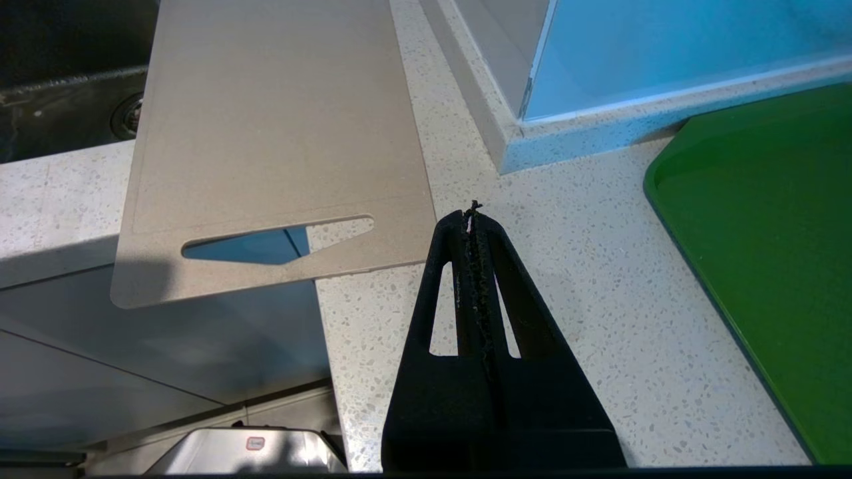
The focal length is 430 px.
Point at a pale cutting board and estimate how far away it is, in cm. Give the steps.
Position in the image: (279, 145)
Opposite edges: (133, 156), (412, 113)
Apparent size = √((412 − 133)² + (156 − 113)²) = 282 px
True size ≈ 25.0 cm
Depth = focal length × true size / apparent size = 430 × 25.0 / 282 = 38.1 cm
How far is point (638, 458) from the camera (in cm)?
26.9
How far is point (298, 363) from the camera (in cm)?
82.6
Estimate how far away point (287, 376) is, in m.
0.882
